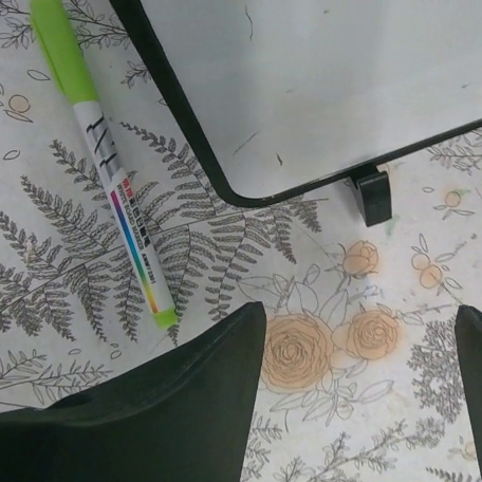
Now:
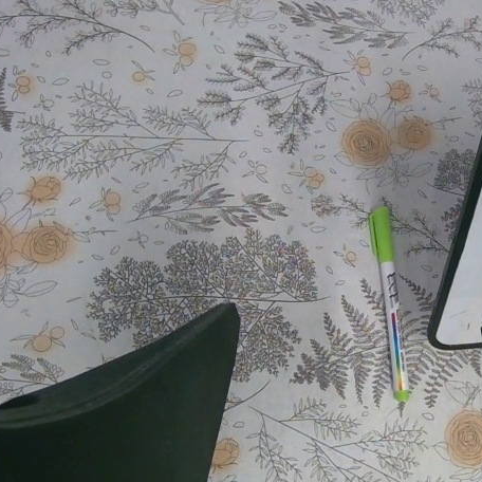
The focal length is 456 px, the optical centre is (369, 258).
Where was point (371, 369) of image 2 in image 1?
[109, 287]
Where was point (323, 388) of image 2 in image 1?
[33, 332]
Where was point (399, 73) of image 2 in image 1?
out of view
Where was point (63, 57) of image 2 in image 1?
out of view
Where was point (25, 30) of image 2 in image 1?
out of view
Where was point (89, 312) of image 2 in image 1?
out of view
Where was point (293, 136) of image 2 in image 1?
out of view
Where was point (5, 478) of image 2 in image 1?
on the gripper
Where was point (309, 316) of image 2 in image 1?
out of view
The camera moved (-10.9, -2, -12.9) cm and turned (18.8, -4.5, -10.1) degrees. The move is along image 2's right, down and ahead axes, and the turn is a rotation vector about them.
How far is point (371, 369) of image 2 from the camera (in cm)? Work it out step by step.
In image 1: (109, 287)
Lens distortion: small
With the camera's turn undone = (109, 287) rotated by (-18.8, 4.5, 10.1) degrees = (126, 395)
Parallax in x = 126 - 371 = -245 px
Pixels from centre = 126 - 369 = -243 px
Depth = (focal length · move right - pixels from centre · move ahead) / parallax = (456 · (-10.9) - (-243) · (-12.9)) / (-245) = (-4970.4 - 3134.7) / (-245) = -8105.1 / (-245) = 33.1 cm
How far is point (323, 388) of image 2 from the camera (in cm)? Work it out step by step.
In image 1: (33, 332)
Lens distortion: small
With the camera's turn undone = (33, 332) rotated by (-18.8, 4.5, 10.1) degrees = (38, 428)
Parallax in x = 38 - 323 = -285 px
Pixels from centre = 38 - 369 = -331 px
Depth = (focal length · move right - pixels from centre · move ahead) / parallax = (456 · (-10.9) - (-331) · (-12.9)) / (-285) = (-4970.4 - 4269.9) / (-285) = -9240.3 / (-285) = 32.4 cm
